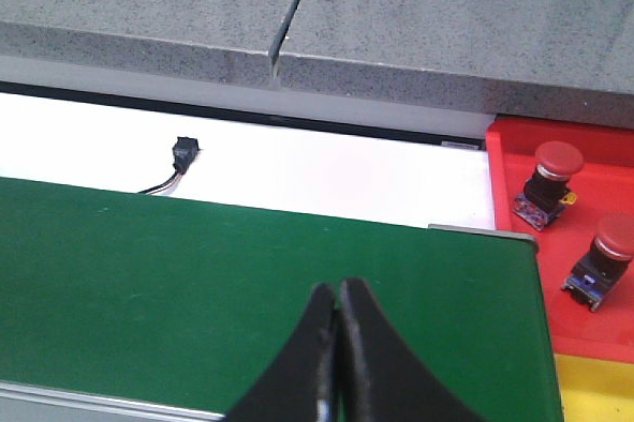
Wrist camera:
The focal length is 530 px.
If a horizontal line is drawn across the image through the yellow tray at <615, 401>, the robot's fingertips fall above it.
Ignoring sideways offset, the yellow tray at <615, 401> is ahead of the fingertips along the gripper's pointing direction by 19.4 cm.
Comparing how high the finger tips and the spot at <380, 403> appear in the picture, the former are higher.
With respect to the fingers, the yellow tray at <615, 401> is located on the right.
